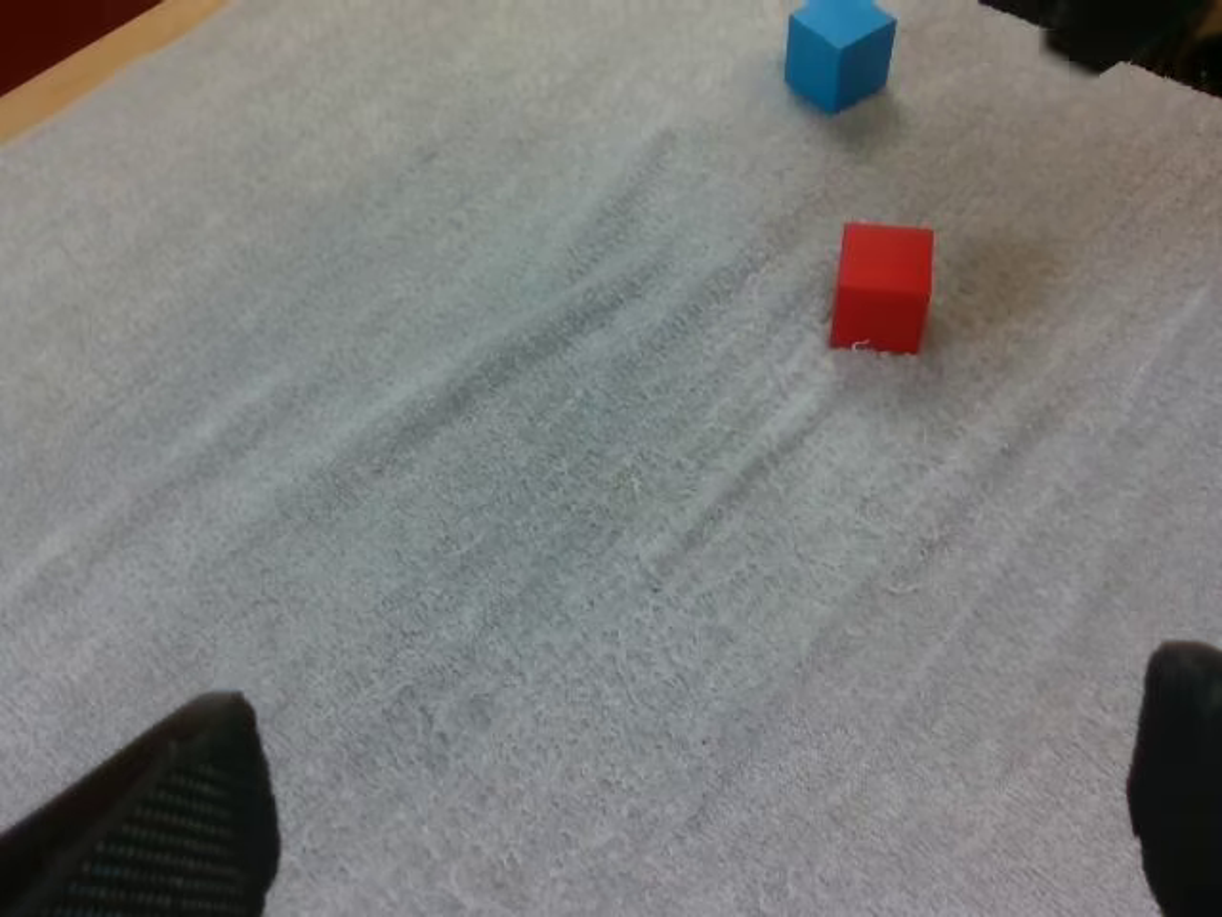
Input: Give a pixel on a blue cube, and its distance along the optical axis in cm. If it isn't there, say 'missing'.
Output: (839, 50), 58.9 centimetres
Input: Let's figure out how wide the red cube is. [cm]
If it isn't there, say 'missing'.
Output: It's about 4.0 centimetres across.
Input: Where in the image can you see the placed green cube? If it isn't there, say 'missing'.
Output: missing
